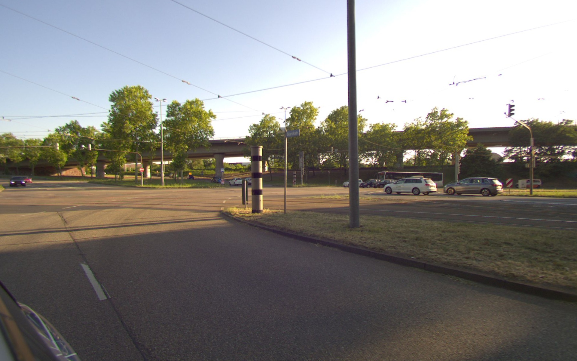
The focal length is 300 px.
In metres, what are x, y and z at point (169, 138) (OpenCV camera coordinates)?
(-22.92, -7.95, 59.96)

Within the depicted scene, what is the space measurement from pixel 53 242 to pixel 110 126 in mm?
51615

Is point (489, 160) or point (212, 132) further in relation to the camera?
point (489, 160)

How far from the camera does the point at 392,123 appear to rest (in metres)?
77.3

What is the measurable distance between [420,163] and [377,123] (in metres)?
14.3

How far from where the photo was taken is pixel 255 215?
977 cm

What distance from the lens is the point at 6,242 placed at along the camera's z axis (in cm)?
706

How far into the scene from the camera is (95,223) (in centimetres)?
968

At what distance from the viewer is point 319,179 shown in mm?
74590

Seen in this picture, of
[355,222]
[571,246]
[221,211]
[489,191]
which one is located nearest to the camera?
[571,246]

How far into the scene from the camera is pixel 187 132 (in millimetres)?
59268

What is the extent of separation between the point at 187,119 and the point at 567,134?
85515 mm

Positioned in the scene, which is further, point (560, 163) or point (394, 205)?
point (560, 163)

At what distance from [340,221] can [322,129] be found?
59.8m

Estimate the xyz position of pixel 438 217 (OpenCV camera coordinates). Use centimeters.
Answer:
(462, 109, 898)

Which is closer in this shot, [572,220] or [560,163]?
[572,220]

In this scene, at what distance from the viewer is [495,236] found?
5776mm

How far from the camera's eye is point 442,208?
1128 centimetres

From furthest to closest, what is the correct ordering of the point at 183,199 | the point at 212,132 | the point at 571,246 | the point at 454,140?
the point at 454,140, the point at 212,132, the point at 183,199, the point at 571,246

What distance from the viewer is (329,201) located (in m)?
15.9

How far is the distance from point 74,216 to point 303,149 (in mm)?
54804

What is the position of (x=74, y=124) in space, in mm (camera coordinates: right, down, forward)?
(-55797, -14102, 79927)

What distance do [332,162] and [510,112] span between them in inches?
1718
